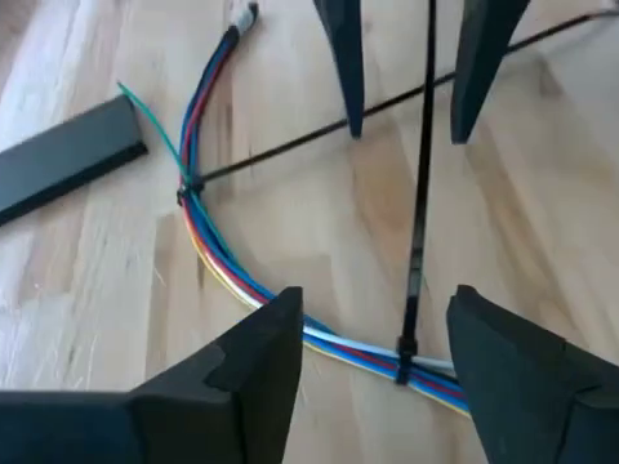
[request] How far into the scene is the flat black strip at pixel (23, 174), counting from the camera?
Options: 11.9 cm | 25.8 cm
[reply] 25.8 cm
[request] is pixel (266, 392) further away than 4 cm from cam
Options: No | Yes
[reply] Yes
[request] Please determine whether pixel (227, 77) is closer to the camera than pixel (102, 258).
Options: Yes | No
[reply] No
